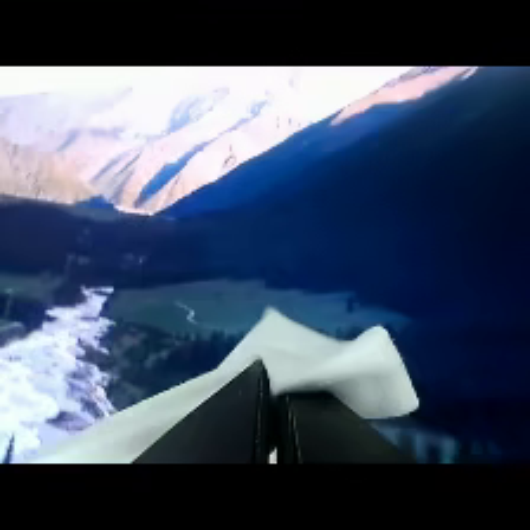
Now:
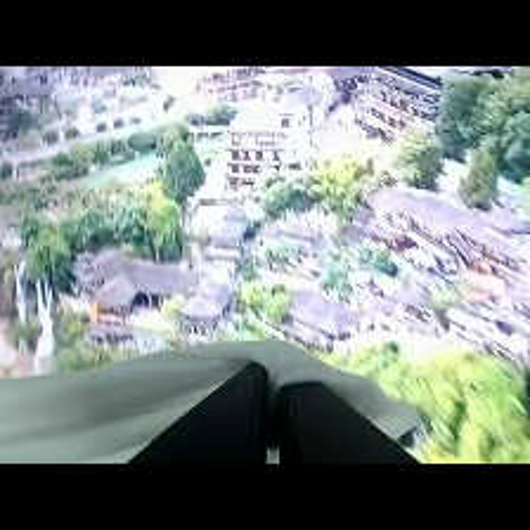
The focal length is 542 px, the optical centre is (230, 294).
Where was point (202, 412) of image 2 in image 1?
on the gripper
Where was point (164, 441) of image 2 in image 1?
on the gripper
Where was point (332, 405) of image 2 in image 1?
on the gripper
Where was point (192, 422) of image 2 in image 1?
on the gripper
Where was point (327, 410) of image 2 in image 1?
on the gripper
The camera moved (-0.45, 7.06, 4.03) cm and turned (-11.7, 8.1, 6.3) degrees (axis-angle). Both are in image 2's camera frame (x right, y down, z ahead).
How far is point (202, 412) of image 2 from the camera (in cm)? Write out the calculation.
Match in image 1: it moves with the camera, so can't triangulate
Estimated depth ≈ 12.4 cm
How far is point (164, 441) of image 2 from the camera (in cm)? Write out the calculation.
Match in image 1: it moves with the camera, so can't triangulate
Estimated depth ≈ 10.7 cm
